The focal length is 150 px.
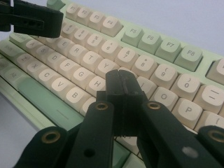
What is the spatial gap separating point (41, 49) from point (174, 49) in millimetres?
133

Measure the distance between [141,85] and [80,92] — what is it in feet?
0.17

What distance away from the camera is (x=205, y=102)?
11.2 centimetres

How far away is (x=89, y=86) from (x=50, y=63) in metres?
0.05

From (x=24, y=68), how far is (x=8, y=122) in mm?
57

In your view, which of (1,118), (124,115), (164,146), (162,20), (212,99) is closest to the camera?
(164,146)

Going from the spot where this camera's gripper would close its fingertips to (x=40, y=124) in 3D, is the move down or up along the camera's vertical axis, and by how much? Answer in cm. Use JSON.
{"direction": "down", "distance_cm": 2.7}

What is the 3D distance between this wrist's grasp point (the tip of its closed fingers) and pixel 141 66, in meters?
0.04

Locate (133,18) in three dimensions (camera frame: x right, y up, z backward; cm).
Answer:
(3.1, 9.6, -22.4)

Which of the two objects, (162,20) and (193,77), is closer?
(193,77)

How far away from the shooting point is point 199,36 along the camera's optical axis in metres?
0.19

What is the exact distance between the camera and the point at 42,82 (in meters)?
0.14

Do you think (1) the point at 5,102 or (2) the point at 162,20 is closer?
(1) the point at 5,102

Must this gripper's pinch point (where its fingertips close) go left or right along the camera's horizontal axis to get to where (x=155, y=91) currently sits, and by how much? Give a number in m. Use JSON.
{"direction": "right", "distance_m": 0.029}

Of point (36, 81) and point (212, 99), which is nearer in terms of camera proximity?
point (212, 99)

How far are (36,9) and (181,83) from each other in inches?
5.14

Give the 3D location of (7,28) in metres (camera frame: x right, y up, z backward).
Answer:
(-0.081, 0.043, -0.115)

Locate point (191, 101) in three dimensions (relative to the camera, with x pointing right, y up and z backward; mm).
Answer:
(59, -13, -114)

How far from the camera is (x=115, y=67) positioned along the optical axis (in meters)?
0.14

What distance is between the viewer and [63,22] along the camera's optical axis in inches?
6.88

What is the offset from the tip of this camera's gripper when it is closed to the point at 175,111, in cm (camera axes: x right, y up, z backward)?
(4.2, -1.3, 0.0)

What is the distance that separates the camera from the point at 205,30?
198mm

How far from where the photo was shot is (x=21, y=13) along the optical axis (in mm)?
119

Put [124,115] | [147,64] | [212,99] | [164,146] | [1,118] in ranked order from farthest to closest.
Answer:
[1,118], [147,64], [212,99], [124,115], [164,146]

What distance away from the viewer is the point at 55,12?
5.08 inches

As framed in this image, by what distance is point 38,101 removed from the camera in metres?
0.13

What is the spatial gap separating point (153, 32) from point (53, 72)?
0.334 ft
